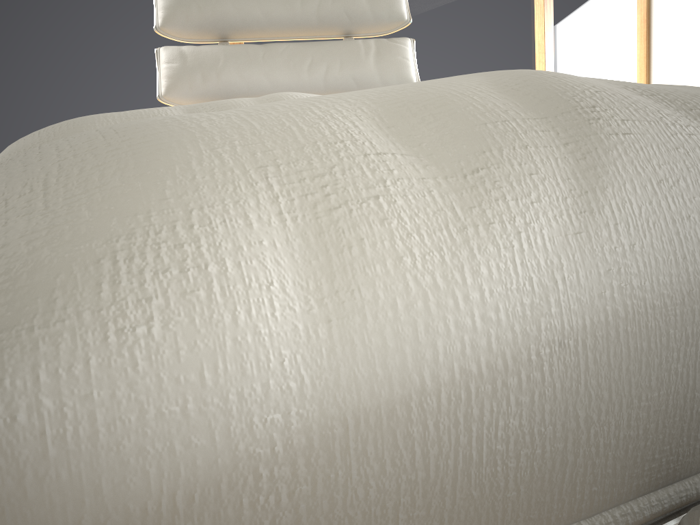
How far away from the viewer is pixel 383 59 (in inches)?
51.3

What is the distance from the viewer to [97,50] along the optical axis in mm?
2139

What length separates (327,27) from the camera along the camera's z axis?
136 centimetres

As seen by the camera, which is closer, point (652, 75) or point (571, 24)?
point (571, 24)

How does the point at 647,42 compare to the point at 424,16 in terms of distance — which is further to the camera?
the point at 647,42

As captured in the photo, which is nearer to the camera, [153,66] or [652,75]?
[153,66]

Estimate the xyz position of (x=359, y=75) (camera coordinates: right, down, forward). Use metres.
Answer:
(0.02, -0.36, 1.30)

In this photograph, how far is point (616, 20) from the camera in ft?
12.2

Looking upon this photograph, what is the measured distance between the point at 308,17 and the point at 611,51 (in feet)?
9.88

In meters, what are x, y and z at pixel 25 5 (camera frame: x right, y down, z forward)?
(-1.08, -0.79, 2.01)

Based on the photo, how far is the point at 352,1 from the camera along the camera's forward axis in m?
1.32

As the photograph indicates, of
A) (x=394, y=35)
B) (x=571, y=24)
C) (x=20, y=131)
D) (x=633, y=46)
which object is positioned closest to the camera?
(x=20, y=131)

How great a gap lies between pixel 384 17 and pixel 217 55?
1.26 ft

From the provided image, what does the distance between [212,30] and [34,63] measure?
41.5 inches

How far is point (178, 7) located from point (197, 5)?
1.5 inches

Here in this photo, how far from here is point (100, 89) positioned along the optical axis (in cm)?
216

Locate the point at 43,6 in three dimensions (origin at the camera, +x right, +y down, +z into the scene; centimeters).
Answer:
(-103, -80, 204)

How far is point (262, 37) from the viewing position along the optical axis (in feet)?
4.47

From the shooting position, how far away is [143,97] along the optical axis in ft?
7.34

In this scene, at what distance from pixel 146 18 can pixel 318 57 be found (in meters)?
1.23

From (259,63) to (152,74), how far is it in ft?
3.77

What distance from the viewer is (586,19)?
3.57 metres

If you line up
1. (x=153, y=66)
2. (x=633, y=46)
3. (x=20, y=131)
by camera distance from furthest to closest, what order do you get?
1. (x=633, y=46)
2. (x=153, y=66)
3. (x=20, y=131)
